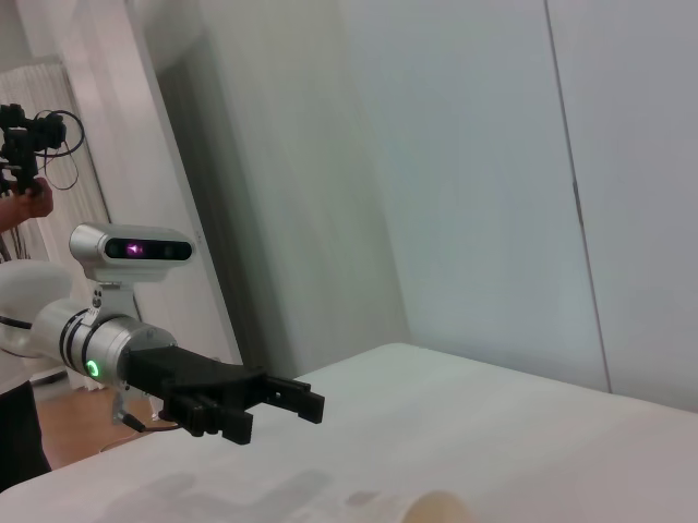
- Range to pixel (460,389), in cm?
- Roughly 82.1 cm.
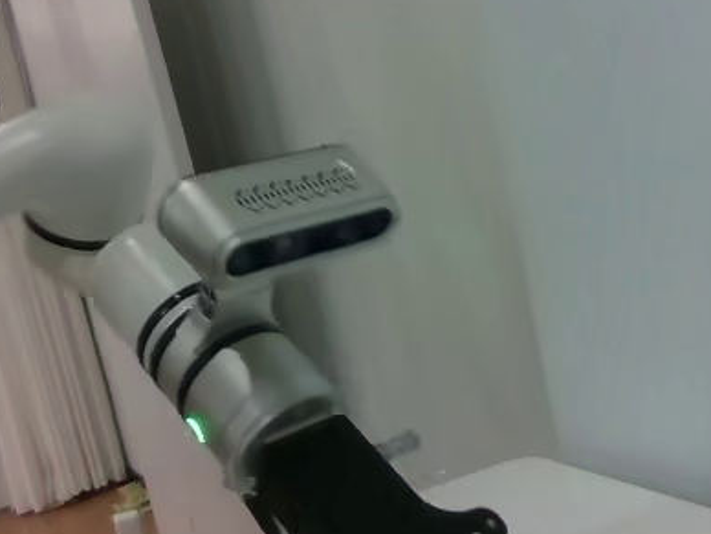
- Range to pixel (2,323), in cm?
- Roughly 401.9 cm.
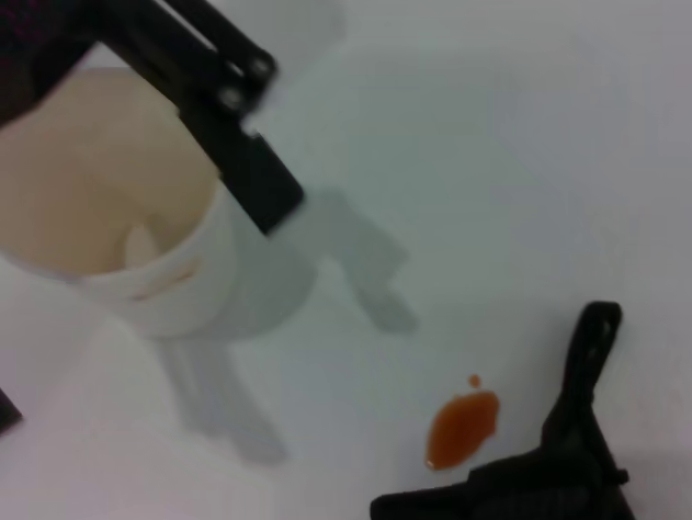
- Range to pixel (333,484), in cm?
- Roughly 23.9 cm.
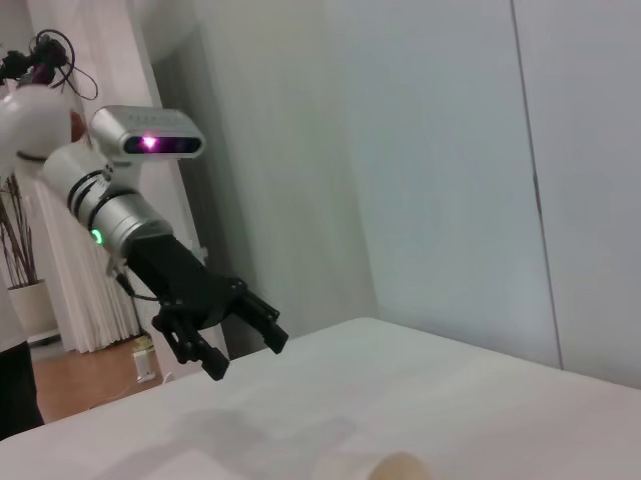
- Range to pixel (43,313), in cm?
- Roughly 428.2 cm.
